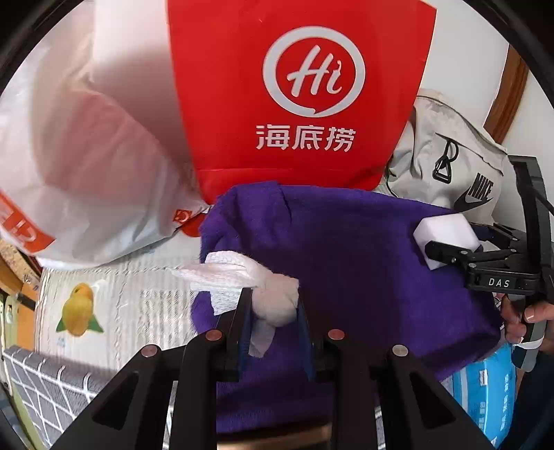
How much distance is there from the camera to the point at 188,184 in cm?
23.7

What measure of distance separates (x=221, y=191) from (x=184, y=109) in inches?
4.08

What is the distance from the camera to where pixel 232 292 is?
124mm

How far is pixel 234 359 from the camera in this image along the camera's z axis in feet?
0.22

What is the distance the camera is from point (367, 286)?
19.7cm

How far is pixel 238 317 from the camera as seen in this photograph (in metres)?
0.09

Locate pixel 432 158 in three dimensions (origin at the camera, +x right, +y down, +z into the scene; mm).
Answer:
(216, -112, 213)

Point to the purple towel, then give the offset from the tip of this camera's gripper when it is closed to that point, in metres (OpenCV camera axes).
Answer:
(346,263), offset (0.076, -0.011, 0.079)

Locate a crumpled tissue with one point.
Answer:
[256, 287]

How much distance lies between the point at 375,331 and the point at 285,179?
0.18 meters

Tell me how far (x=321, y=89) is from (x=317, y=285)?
0.575ft

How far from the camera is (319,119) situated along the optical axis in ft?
0.54

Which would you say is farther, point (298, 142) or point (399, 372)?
point (298, 142)

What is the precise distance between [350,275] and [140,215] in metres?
0.21

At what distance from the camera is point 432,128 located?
19.5 centimetres

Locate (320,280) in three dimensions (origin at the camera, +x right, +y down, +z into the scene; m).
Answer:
(0.045, 0.038, 0.197)

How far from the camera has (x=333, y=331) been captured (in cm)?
7.9

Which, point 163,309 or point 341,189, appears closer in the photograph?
point 163,309

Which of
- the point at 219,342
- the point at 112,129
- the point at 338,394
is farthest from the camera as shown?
the point at 112,129
